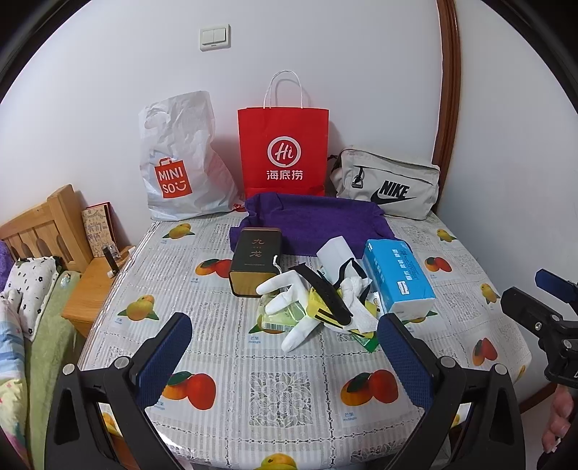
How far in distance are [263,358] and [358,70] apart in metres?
0.783

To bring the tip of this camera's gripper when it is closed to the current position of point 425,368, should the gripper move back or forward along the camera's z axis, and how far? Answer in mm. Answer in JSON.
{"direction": "back", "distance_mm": 69}

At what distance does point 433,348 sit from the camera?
0.278 meters

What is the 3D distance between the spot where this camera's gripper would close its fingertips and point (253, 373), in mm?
190

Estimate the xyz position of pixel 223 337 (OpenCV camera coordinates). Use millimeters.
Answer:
(-92, 128, 304)

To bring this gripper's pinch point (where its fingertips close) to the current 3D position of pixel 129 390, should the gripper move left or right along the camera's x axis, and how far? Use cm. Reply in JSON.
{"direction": "left", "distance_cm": 5.1}

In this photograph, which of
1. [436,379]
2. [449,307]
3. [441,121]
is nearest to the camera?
[436,379]

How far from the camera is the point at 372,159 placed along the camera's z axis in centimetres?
55.8

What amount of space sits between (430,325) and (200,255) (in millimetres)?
470

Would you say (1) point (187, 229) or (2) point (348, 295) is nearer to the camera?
(2) point (348, 295)

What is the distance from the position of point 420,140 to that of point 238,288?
0.802 m

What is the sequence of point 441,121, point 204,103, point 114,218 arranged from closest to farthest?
point 204,103, point 441,121, point 114,218

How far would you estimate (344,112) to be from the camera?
58.0 centimetres

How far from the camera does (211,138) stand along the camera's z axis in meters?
0.464

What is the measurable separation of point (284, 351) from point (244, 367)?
59 mm

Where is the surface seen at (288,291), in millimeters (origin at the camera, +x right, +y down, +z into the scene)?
(5, 59, 322)

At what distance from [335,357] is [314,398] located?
0.068 meters

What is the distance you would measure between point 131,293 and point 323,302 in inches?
14.20

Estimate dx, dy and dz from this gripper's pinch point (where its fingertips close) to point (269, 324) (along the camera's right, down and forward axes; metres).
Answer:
(-0.023, 0.070, 0.178)

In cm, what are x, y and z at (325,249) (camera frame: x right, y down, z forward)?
(6.5, -0.4, 36.0)

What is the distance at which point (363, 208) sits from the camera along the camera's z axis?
1.908 feet

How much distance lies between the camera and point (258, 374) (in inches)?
10.37

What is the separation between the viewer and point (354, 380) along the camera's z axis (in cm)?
25.3

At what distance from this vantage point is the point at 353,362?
27.5cm

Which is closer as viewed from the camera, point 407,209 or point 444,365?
point 444,365

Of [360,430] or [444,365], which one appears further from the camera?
[360,430]

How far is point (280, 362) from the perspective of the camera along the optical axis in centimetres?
27.8
